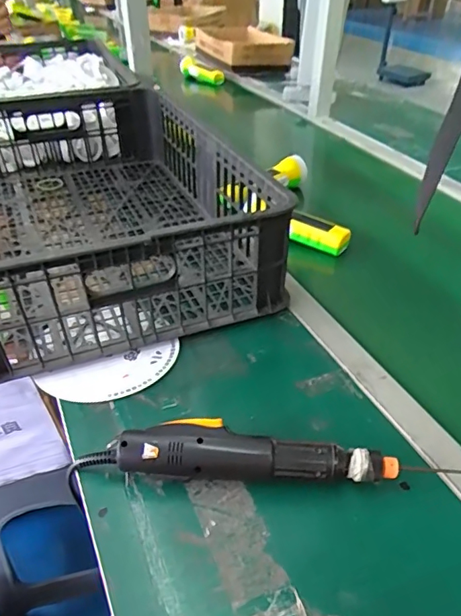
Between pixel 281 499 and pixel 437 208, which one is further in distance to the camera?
pixel 437 208

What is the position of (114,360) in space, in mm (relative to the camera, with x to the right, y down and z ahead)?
(-133, 63, 561)

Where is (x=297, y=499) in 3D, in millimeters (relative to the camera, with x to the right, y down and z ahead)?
(58, 166, 402)

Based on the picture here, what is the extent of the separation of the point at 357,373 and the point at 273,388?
0.098 meters

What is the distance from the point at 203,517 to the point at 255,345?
23.3 centimetres

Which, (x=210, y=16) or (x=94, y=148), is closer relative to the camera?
(x=94, y=148)

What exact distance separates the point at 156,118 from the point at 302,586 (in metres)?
0.868

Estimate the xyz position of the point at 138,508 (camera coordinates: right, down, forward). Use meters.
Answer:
(-0.080, 0.174, 0.402)

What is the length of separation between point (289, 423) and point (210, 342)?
156 mm

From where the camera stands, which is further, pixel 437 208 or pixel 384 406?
pixel 437 208

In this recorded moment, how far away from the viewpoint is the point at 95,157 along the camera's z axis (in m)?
1.054

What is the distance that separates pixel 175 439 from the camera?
41.3 centimetres

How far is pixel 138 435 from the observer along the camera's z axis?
0.419 metres

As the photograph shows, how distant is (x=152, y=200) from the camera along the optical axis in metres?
0.907

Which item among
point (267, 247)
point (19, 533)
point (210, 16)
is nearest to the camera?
point (267, 247)

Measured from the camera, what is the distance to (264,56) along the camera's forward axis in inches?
65.40

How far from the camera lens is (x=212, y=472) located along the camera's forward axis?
16.29 inches

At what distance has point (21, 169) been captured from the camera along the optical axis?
3.310 ft

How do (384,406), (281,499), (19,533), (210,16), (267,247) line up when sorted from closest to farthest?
(281,499) → (384,406) → (267,247) → (19,533) → (210,16)

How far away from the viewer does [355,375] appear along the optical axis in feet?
1.767

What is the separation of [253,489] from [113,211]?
0.598 m

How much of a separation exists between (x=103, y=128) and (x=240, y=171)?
435mm

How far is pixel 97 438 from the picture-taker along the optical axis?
1.559ft
